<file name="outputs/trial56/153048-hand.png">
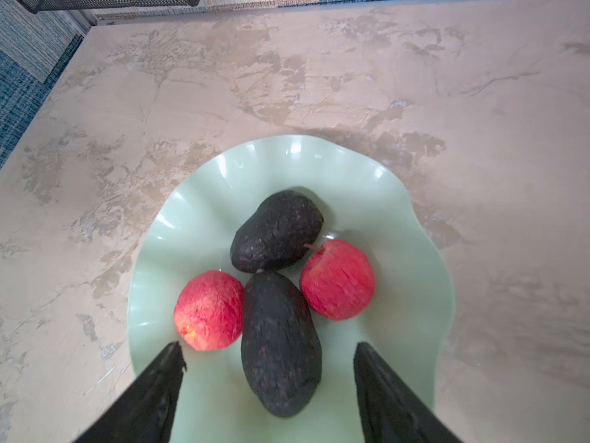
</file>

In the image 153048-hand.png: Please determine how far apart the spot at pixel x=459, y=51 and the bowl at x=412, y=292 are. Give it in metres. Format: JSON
{"answer_m": 0.264}
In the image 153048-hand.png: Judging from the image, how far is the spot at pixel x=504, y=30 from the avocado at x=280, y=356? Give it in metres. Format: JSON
{"answer_m": 0.376}
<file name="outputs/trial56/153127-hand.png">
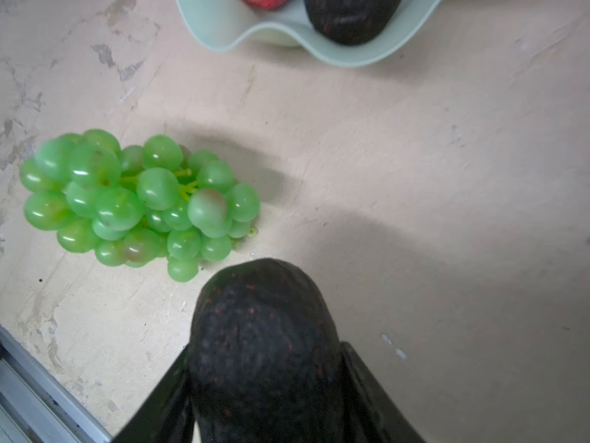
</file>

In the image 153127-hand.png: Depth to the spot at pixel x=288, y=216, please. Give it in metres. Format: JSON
{"answer_m": 0.162}
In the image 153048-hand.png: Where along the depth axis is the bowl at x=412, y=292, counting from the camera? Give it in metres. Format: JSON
{"answer_m": 0.174}
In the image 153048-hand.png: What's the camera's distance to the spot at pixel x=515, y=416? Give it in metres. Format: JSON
{"answer_m": 0.185}
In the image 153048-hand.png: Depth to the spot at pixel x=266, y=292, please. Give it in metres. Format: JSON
{"answer_m": 0.178}
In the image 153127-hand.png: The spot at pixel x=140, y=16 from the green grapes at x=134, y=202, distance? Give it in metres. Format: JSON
{"answer_m": 0.216}
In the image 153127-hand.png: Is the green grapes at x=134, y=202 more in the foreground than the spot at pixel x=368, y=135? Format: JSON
{"answer": true}
